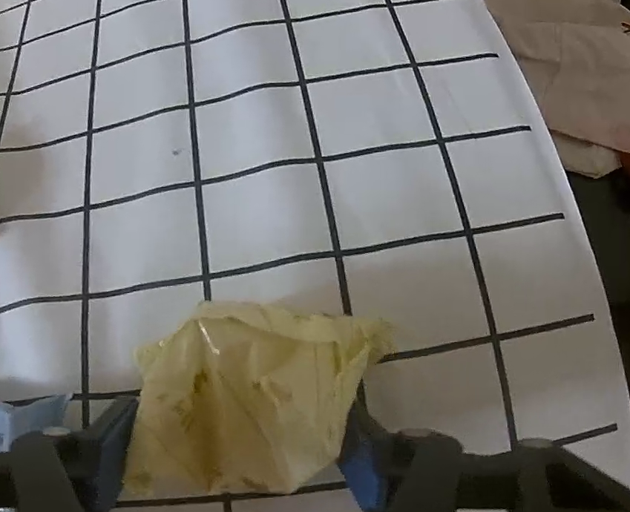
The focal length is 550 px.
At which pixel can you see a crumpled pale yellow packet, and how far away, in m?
(249,398), 0.124 m

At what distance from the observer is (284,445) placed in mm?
123

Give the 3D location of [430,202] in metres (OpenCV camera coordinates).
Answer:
(0.042, -0.019, 0.197)

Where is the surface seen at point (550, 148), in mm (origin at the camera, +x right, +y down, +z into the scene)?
(93, -42, 201)

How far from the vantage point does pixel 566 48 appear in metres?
0.520

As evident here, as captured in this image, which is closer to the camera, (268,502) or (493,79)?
(268,502)

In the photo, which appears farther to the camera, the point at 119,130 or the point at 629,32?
the point at 629,32

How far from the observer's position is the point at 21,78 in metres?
0.243

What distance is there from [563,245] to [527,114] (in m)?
0.057

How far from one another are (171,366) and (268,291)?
2.50 inches

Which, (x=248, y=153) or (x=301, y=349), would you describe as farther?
(x=248, y=153)

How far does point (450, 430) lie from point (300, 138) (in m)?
0.121

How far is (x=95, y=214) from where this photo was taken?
20.8cm

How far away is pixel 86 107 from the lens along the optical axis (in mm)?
230

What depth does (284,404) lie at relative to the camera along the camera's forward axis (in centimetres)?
12.3

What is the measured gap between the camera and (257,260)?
0.194m

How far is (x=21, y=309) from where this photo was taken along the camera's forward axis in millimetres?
195

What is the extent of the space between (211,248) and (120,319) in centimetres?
4.2
